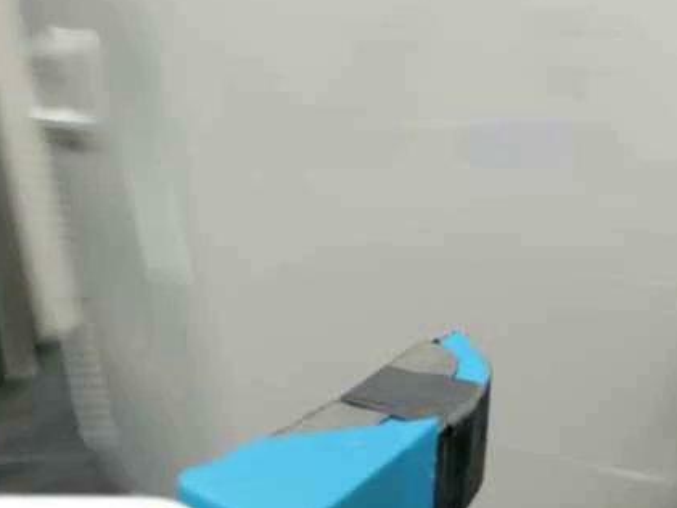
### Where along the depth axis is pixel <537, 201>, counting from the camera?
26.3 centimetres

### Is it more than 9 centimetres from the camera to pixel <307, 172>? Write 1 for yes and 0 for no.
1

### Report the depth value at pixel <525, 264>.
26.5 centimetres

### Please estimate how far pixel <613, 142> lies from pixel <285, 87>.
14.0 centimetres

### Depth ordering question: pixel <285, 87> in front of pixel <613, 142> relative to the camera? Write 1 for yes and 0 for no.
1

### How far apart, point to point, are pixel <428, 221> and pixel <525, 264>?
4.9 centimetres

